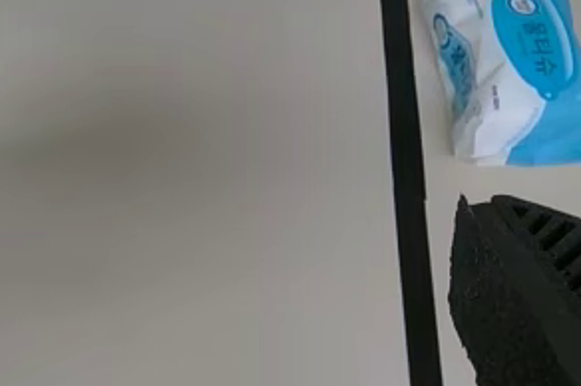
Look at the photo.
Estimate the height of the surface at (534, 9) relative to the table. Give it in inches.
2.1 inches

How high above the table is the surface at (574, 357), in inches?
13.9 inches

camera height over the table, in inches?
17.0 inches

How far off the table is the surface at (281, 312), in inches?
0.0 inches

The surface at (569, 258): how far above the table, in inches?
13.4 inches

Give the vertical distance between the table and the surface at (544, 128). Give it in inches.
1.6 inches

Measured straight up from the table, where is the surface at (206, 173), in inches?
0.0 inches

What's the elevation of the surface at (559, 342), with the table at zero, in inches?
13.8 inches

